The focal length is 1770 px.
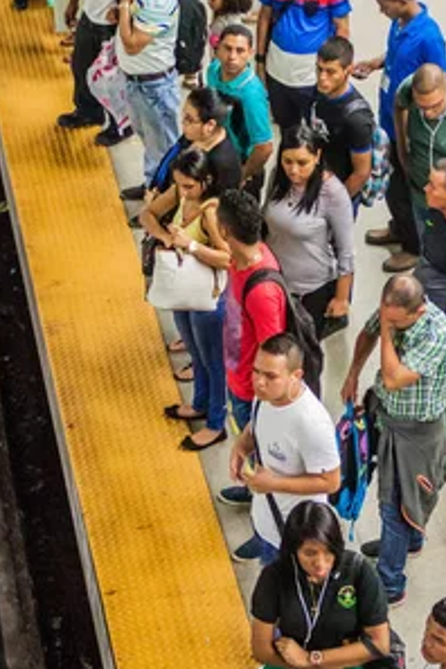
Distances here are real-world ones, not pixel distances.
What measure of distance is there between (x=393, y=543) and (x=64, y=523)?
104 inches

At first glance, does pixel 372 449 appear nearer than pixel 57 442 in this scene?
Yes

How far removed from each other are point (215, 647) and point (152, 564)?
535 mm

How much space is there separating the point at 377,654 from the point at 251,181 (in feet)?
9.88

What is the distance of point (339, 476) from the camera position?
19.3ft

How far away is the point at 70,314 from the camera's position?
8642mm

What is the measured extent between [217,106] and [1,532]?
9.41 ft

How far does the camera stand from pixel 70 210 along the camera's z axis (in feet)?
30.6

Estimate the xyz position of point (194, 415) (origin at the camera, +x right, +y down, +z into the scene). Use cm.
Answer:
(-13, 36, 792)

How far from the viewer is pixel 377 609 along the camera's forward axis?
5216 millimetres

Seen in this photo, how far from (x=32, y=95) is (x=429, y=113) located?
145 inches

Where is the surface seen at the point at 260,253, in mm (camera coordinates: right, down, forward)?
(136, -296, 6432)

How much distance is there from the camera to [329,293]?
7.27 meters

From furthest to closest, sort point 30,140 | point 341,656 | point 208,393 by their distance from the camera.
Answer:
point 30,140
point 208,393
point 341,656

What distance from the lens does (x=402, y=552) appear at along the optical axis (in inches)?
266

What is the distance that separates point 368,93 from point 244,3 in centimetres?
241

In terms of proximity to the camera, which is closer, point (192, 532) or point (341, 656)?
point (341, 656)

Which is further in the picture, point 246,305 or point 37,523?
point 37,523

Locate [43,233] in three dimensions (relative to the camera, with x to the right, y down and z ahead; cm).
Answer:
(-93, -53, 920)

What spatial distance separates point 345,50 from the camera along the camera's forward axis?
7374 millimetres

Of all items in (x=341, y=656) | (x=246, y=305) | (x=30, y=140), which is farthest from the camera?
(x=30, y=140)

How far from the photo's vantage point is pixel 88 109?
9.95 meters

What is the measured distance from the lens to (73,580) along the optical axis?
8591 mm
